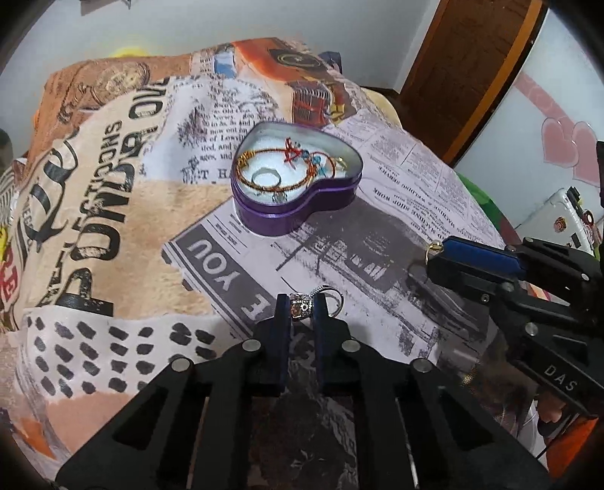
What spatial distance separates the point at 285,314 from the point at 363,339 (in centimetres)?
5.4

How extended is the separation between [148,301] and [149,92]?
9.43 inches

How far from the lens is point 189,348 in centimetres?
9.9

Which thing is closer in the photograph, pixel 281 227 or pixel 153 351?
pixel 153 351

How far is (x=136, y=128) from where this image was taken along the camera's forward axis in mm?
168

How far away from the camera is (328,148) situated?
181 millimetres

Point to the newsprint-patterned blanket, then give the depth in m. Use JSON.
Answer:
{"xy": [113, 211], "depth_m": 0.120}

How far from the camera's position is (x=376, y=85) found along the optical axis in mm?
1603

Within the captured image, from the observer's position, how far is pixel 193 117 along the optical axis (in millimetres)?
179

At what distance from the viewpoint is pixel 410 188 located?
0.201 metres

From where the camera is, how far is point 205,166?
0.589 feet

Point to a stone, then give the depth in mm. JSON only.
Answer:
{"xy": [302, 307], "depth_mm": 130}

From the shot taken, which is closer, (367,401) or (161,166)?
(367,401)

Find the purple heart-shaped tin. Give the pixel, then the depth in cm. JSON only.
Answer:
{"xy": [298, 196], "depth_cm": 14.2}

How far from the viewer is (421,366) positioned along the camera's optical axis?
0.062 m

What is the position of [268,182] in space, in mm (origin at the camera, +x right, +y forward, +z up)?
(-24, 156, 42)

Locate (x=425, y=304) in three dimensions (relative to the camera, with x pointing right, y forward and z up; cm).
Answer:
(8.2, 13.5, -4.1)

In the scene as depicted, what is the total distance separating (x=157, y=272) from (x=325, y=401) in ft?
0.406

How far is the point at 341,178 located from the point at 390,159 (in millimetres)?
103

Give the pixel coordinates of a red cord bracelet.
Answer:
(287, 166)

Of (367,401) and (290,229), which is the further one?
(290,229)
